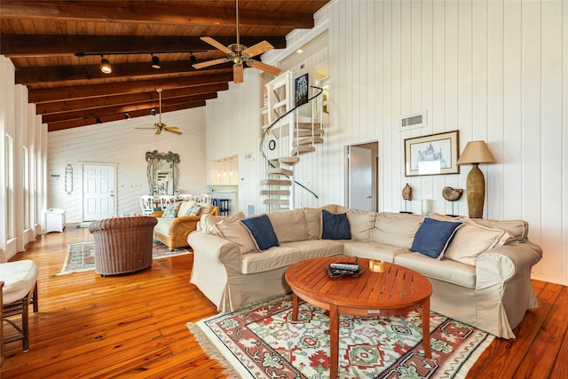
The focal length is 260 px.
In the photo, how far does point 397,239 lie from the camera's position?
315 cm

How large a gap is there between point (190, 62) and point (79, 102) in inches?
124

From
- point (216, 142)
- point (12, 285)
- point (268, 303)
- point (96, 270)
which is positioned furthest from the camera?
point (216, 142)

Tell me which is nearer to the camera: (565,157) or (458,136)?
(565,157)

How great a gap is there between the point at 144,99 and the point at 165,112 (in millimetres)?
2270

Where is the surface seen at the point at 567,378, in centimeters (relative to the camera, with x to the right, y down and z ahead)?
(176, 117, 158)

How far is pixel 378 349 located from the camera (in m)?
1.85

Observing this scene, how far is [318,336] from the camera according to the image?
1998 millimetres

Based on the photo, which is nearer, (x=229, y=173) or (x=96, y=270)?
(x=96, y=270)

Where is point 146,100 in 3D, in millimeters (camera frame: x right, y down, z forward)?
(-4114, -2663, 7672)

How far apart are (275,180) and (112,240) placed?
2.98 metres

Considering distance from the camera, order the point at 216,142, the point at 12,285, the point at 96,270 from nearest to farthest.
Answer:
the point at 12,285 → the point at 96,270 → the point at 216,142

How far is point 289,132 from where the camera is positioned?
563 cm

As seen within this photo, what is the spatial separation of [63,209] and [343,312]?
9.34m

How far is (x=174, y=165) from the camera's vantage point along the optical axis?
9.96 m

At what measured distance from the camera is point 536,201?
3086 millimetres

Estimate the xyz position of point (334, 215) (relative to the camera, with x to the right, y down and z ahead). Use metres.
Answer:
(0.72, 0.37, 3.68)

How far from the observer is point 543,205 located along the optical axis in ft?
9.97

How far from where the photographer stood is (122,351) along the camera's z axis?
6.20 ft

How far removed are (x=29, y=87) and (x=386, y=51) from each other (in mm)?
7256

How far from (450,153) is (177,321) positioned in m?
4.08

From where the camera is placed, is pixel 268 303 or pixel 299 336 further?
pixel 268 303

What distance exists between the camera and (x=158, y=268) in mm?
3852
